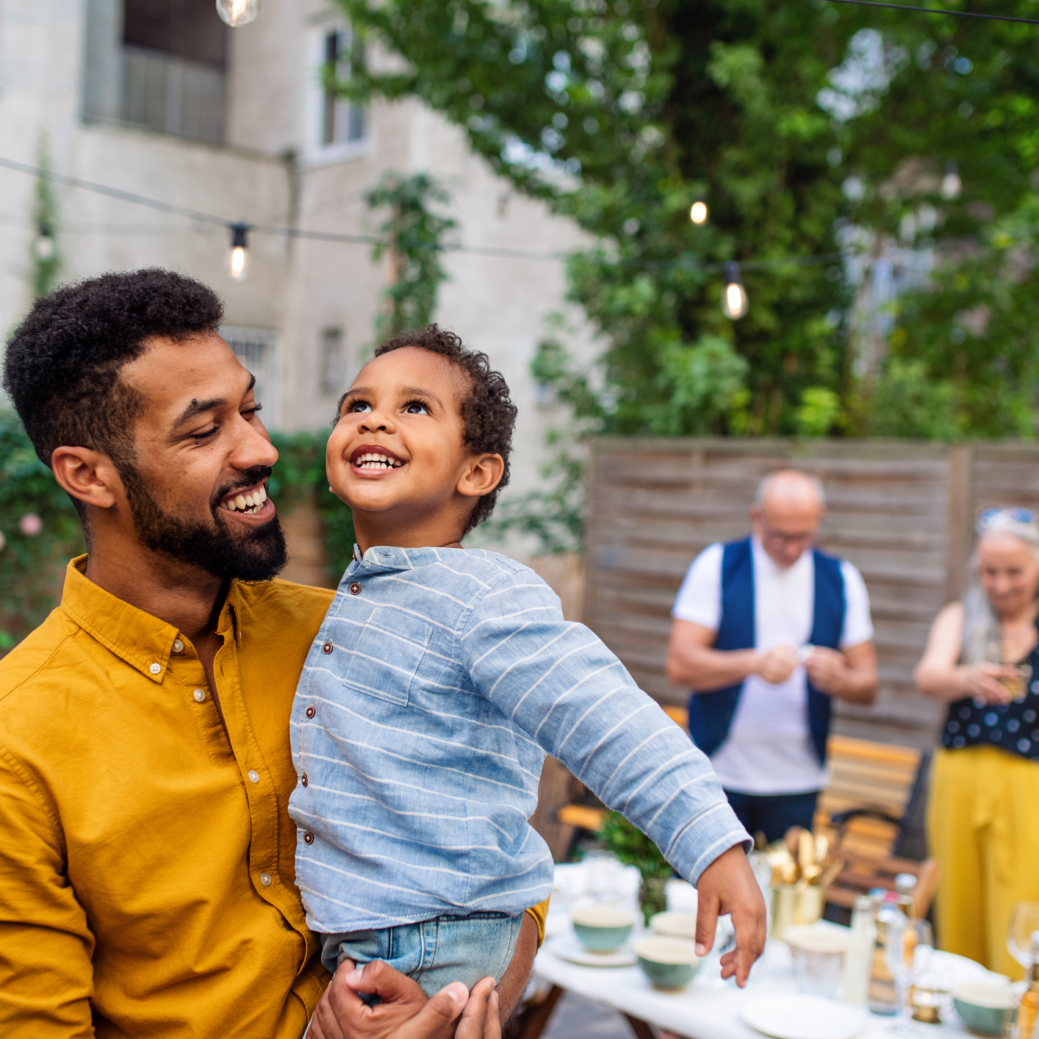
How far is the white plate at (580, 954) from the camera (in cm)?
301.4
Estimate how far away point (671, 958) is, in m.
2.81
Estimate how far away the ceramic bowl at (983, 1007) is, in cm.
264.3
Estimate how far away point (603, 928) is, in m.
3.00
